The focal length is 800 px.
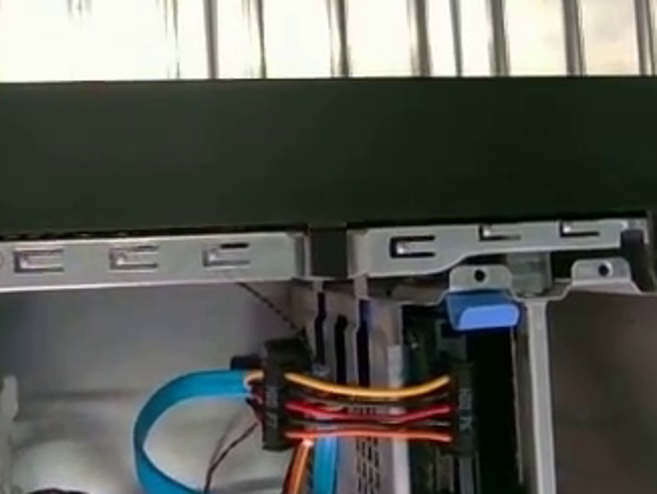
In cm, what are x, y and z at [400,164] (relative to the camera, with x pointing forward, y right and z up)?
(19.7, 1.7, 2.0)

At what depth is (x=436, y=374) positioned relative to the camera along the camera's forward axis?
22.0 centimetres

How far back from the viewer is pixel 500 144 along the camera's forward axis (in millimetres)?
204

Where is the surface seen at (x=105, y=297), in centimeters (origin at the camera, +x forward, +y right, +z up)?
(34.6, -9.9, -2.2)

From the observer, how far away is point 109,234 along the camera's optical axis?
0.183 metres

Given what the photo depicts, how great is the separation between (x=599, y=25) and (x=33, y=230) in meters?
0.330

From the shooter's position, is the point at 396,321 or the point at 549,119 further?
the point at 396,321

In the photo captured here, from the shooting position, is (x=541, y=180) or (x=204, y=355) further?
(x=204, y=355)

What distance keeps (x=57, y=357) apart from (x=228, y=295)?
0.080m

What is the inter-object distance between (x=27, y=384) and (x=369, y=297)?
0.174m

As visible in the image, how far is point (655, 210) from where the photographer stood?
0.217 meters

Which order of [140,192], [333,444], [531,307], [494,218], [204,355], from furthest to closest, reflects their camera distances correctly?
[204,355], [333,444], [531,307], [494,218], [140,192]

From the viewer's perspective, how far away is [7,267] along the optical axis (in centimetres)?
17.7

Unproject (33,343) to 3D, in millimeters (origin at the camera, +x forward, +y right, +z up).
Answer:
(338, -129, -42)

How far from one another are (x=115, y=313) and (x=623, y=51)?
283 mm

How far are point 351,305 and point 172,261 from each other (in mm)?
96

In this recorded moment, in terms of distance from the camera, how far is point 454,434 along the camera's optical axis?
213 millimetres

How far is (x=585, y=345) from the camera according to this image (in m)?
0.311

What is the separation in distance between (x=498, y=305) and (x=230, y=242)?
7.3 cm

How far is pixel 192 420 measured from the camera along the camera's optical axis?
35.4 centimetres

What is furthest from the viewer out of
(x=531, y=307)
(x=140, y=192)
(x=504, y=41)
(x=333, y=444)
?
(x=504, y=41)

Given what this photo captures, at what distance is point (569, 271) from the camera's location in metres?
0.225

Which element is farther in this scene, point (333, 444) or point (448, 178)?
point (333, 444)
